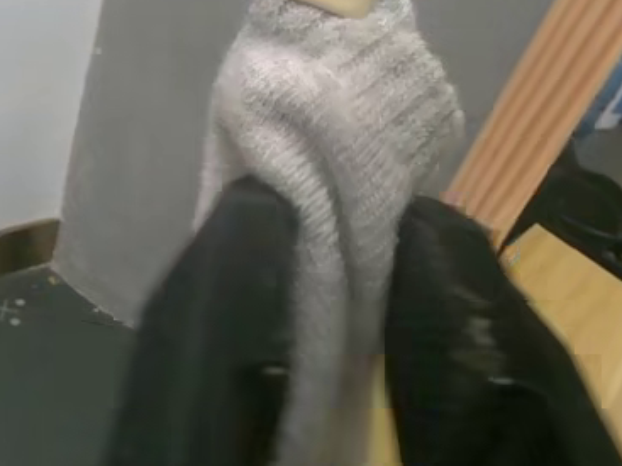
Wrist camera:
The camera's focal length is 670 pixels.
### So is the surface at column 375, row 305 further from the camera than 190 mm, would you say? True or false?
false

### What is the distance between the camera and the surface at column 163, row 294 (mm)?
About 72 mm from the camera.

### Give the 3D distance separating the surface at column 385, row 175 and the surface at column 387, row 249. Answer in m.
Best guess: 0.010 m.

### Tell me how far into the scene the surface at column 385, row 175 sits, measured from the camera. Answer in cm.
Its depth is about 8.8 cm.

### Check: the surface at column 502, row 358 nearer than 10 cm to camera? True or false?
true

